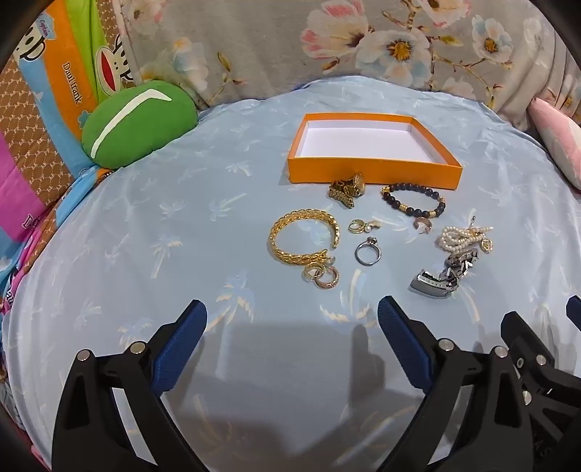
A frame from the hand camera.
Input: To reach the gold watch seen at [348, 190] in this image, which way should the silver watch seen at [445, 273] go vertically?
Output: up
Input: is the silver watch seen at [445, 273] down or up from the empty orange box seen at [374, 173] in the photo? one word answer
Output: down
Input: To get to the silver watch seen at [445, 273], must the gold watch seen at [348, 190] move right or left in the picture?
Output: right
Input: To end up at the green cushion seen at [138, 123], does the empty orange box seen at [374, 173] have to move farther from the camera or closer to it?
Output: farther
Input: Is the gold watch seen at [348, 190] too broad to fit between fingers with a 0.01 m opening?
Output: yep
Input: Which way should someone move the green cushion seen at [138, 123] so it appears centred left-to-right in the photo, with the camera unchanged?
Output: right
